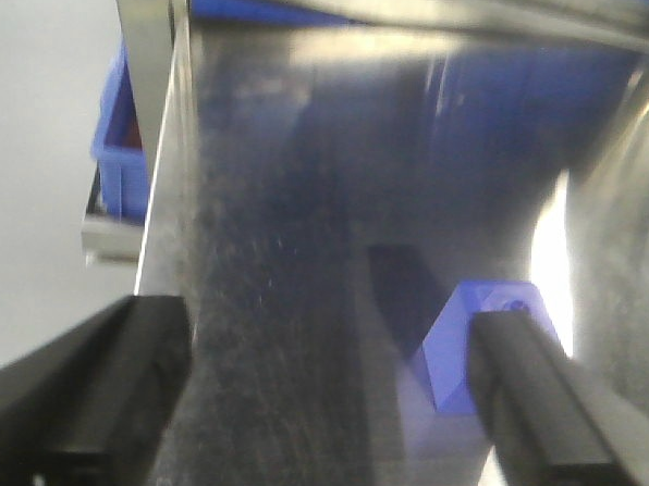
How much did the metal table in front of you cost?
I can't tell from the photo
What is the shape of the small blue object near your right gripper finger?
Blocky, with flat, angled sides
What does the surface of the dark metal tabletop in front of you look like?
Shiny, with speckles and smudges
what depth is the squat blue block at (448,348) at
[inches] Answer in JSON.
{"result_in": 11.1}
which is nearer, the spot at (455,407) or the spot at (643,343)
Answer in JSON.
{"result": "spot at (455,407)"}
From where the camera is, is the spot at (476,139) the more distant one compared to the spot at (346,232)? Answer in JSON.
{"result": true}
Which sits closer to the camera, the spot at (408,63) or the spot at (74,281), in this frame? Answer in JSON.
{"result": "spot at (408,63)"}
